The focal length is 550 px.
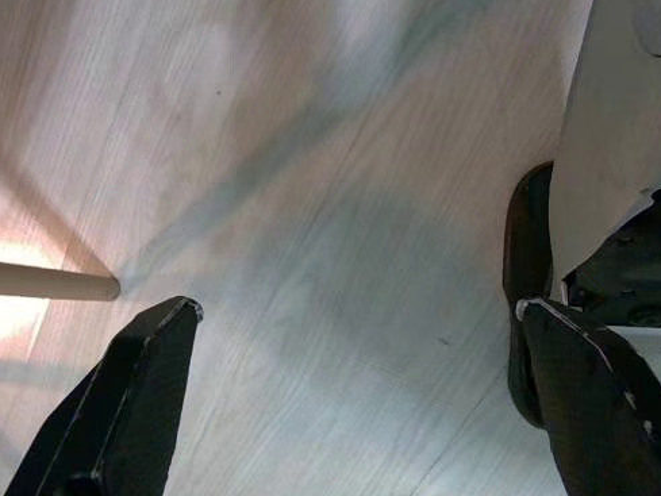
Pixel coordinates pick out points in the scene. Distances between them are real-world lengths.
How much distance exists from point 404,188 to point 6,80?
1.273ft

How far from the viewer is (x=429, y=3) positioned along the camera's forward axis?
43.1cm

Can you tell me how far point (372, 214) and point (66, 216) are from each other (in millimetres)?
295

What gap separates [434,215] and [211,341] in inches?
9.29

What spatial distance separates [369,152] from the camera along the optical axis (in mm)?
462

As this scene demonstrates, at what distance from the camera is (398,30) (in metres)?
0.440

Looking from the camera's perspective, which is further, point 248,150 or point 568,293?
point 248,150

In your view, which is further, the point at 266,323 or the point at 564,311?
the point at 266,323

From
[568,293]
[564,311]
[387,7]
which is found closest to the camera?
[564,311]

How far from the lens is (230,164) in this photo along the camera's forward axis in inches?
19.20

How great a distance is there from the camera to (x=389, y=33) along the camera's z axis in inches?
17.41

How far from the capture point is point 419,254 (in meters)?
0.468

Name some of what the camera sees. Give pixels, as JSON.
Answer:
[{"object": "thin wooden leg", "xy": [0, 277]}]

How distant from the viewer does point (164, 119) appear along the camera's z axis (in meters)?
0.493

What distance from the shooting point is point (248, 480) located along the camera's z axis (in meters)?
0.534

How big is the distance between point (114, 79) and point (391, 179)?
265 millimetres

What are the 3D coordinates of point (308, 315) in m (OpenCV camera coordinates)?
(-0.019, 0.060, 0.495)

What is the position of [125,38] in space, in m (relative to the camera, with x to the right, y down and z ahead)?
(-0.182, -0.186, 0.486)
